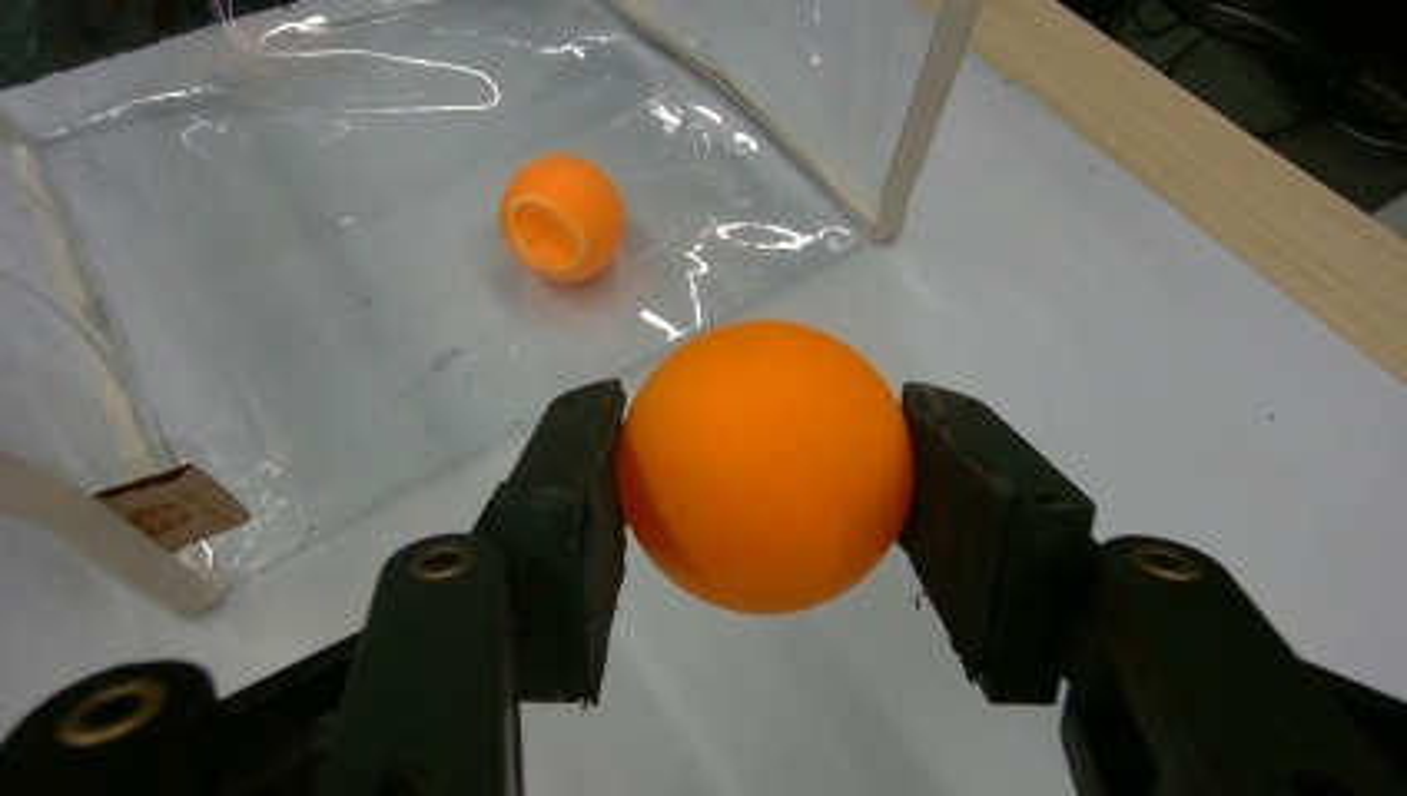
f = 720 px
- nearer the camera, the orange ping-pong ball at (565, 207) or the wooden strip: the orange ping-pong ball
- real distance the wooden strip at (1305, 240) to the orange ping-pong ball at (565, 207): 306 millimetres
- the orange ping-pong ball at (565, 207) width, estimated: 39 millimetres
